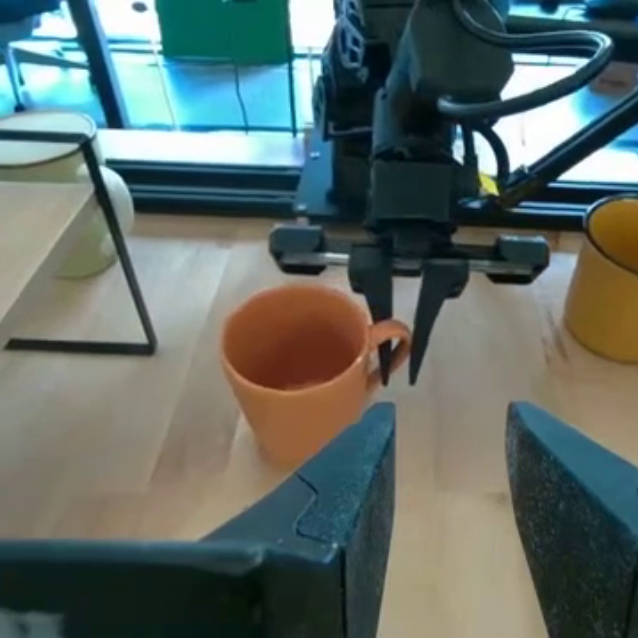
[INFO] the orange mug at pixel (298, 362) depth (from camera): 0.41 metres
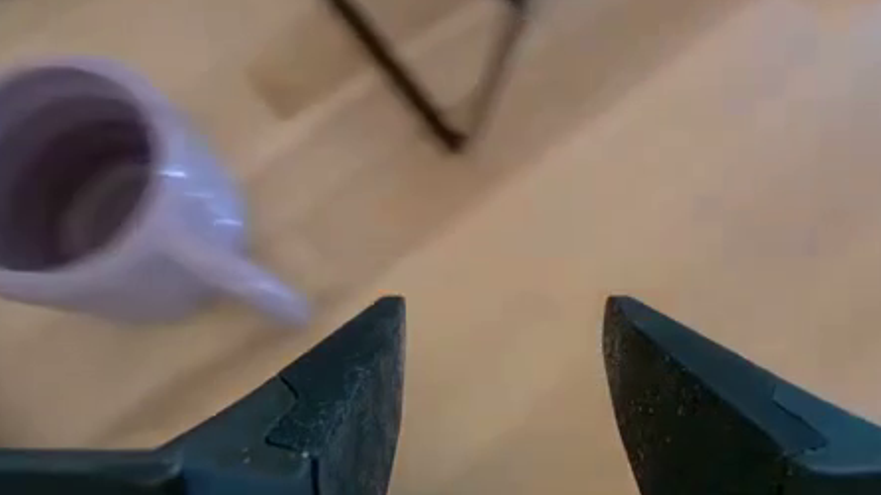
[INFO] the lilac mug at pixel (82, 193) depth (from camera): 0.29 metres
